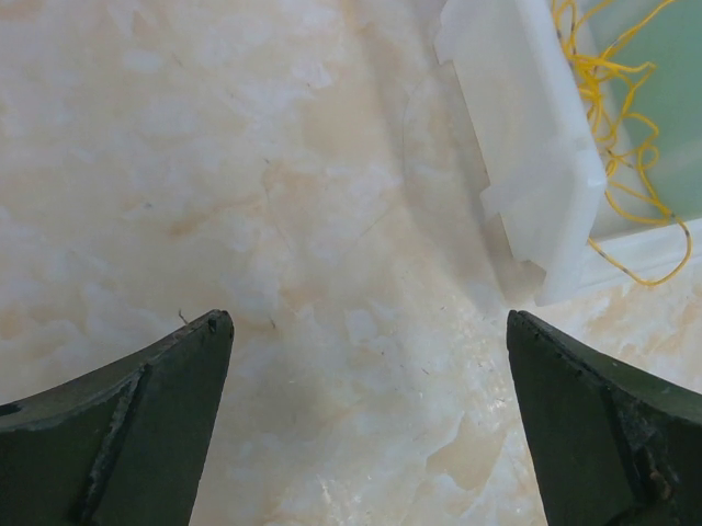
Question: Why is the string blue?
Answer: The string is actually yellow, not blue.

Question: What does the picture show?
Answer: Two dark gripper fingers are over a cream marbled surface, with a white plastic container holding tangled yellow string at the upper right.

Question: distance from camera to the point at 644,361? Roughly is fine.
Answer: That's 25 centimetres.

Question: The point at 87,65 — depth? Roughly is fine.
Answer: 23 centimetres.

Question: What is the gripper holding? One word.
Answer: Nothing

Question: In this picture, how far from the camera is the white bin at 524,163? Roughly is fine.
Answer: The camera is 20 centimetres from the white bin at 524,163.

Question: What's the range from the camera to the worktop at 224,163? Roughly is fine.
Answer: It's roughly 23 centimetres from the lens.

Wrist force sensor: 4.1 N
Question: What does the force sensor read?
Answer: 4.1 N

